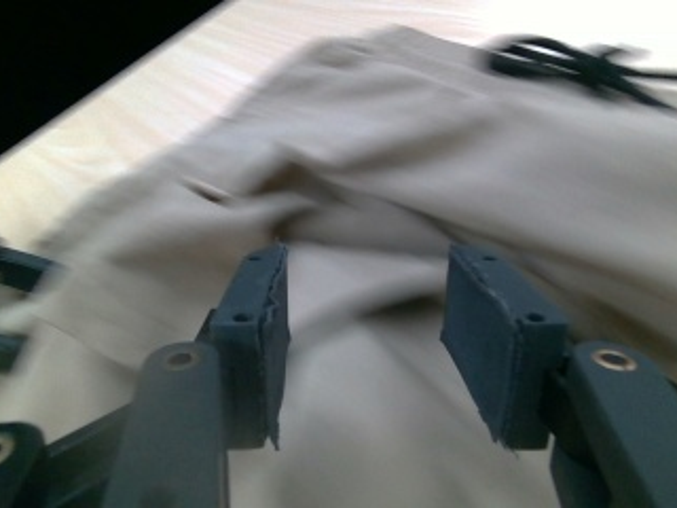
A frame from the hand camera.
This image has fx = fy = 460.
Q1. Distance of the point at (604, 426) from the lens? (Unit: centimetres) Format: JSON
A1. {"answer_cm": 6.1}

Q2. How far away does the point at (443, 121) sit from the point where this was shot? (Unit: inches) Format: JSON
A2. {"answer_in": 9.9}

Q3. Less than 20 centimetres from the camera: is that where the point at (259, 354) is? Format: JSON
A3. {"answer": true}

